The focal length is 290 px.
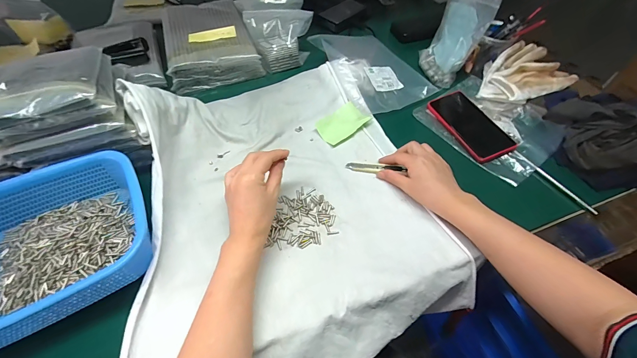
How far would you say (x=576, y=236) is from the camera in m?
0.67

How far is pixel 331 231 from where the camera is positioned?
419 mm

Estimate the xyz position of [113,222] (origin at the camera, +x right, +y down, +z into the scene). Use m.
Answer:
(-0.292, 0.062, 0.413)

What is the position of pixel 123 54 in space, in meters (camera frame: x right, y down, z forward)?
(-0.382, -0.244, 0.566)

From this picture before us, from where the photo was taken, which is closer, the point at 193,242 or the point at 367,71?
the point at 193,242

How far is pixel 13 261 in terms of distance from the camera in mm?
376

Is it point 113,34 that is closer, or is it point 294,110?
point 294,110

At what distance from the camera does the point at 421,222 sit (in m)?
0.42

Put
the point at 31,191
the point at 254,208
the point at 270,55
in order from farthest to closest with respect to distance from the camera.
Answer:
the point at 270,55 > the point at 31,191 > the point at 254,208

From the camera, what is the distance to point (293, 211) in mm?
440

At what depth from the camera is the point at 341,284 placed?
36.9cm

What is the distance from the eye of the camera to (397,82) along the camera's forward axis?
2.005ft

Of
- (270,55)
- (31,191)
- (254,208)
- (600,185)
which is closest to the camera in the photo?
(254,208)

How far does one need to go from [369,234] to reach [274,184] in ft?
0.50

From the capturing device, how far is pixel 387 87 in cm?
59.1

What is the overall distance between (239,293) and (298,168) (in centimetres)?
23.1

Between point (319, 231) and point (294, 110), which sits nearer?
point (319, 231)

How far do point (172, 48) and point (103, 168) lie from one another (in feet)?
0.98

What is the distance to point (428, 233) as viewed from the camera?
411 millimetres

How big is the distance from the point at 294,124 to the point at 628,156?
21.31 inches

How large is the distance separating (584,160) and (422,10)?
0.56 meters

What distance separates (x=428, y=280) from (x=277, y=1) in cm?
59.0

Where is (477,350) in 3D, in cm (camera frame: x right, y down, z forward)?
(39.8, 42.8, 72.2)
